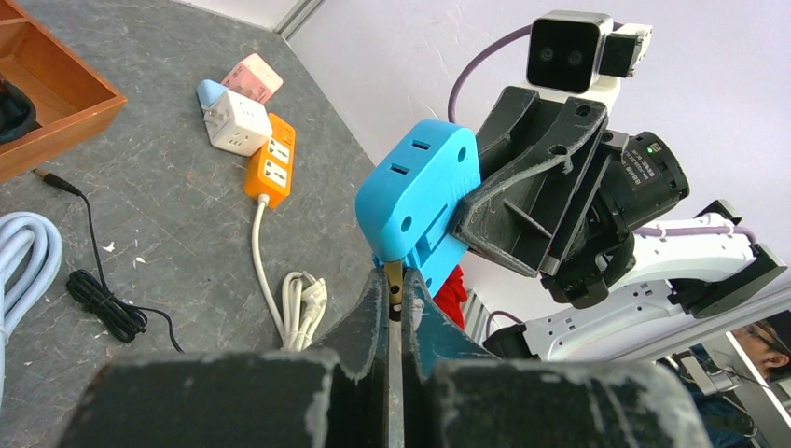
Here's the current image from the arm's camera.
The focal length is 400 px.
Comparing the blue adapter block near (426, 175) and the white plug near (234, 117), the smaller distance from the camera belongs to the blue adapter block.
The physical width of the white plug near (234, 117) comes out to 0.08 m.
